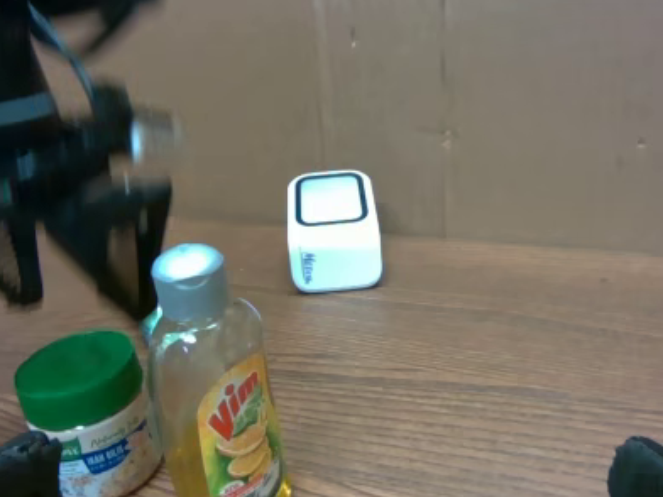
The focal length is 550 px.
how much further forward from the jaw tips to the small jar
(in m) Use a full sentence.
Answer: Measured along the approach axis, the fingertips are short of the small jar by 0.163m.
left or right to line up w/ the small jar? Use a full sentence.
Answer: The small jar lies to the gripper's left.
